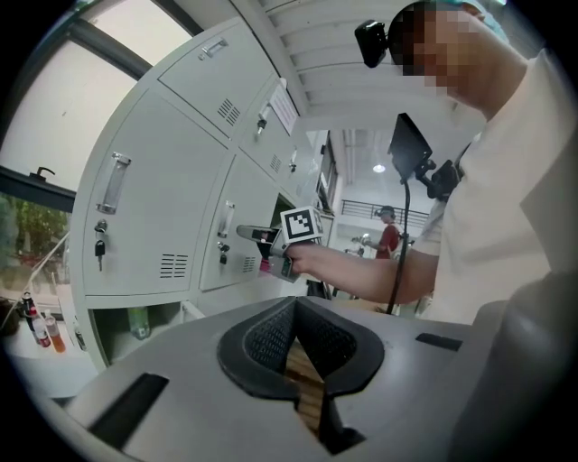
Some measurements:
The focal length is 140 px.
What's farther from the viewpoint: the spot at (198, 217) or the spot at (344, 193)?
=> spot at (344, 193)
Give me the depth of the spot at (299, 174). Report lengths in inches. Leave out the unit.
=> 31.8
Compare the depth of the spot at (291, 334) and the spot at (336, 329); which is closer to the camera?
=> spot at (336, 329)
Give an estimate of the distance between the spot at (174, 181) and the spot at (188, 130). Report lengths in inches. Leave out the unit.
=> 5.0
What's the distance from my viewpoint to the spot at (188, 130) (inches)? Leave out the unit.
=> 9.1
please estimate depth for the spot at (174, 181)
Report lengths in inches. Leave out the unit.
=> 9.5
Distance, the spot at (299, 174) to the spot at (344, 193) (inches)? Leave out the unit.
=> 240.0
